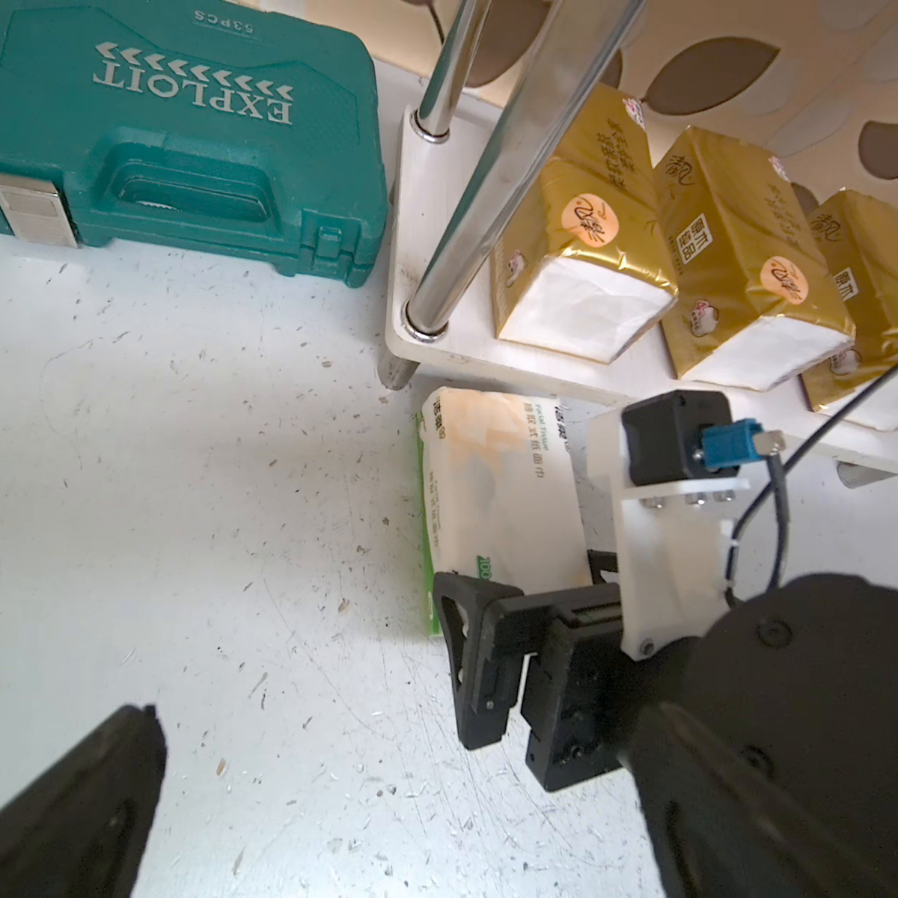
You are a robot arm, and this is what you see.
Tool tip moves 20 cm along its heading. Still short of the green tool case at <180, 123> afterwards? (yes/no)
yes

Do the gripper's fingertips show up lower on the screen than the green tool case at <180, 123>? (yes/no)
yes

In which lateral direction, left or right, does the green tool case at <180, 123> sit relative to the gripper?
left

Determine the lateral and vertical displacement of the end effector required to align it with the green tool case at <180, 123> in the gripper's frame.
left 13.4 cm, then up 11.6 cm

